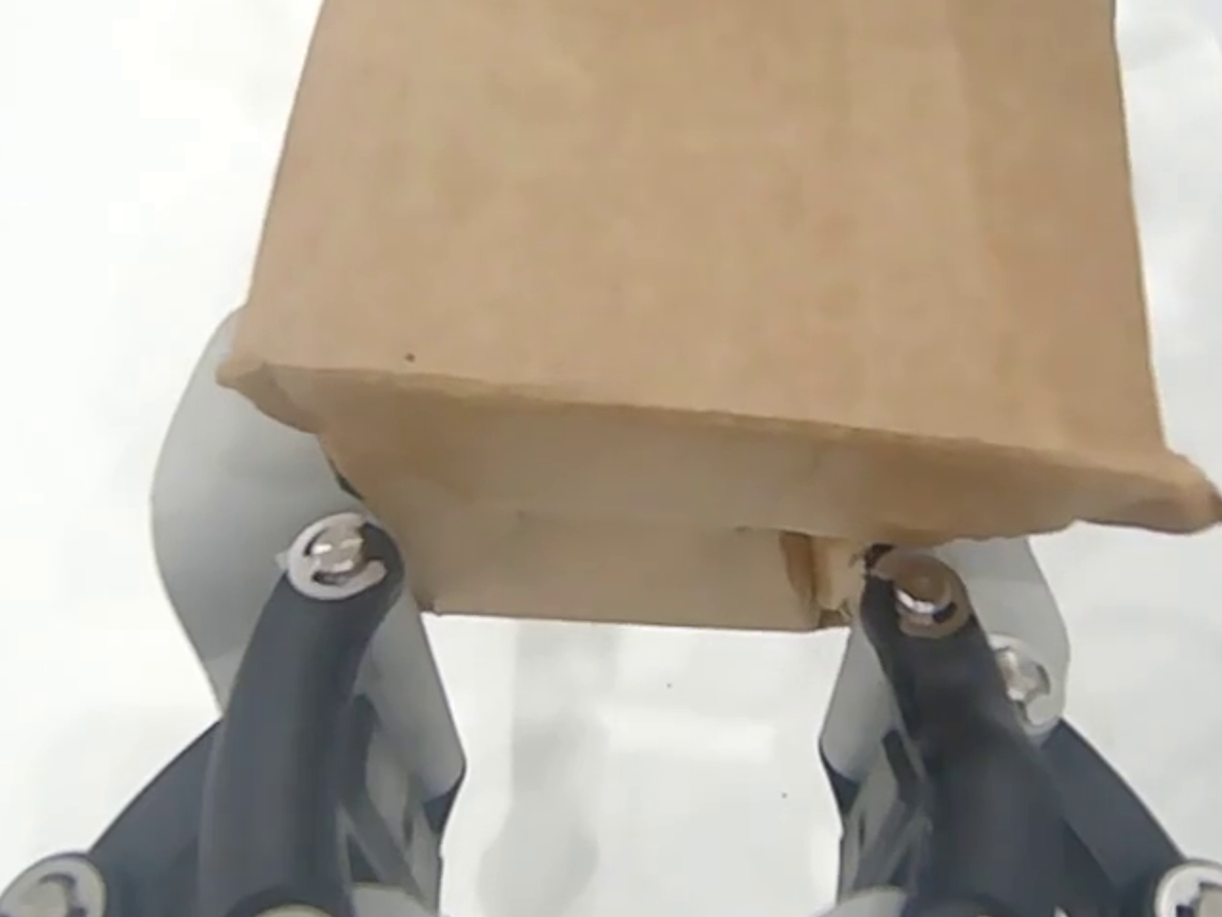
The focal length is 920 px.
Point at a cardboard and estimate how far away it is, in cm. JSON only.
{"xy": [701, 232], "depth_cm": 7.4}
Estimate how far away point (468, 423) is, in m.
0.072
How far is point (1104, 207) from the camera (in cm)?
8.0
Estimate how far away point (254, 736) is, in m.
0.073
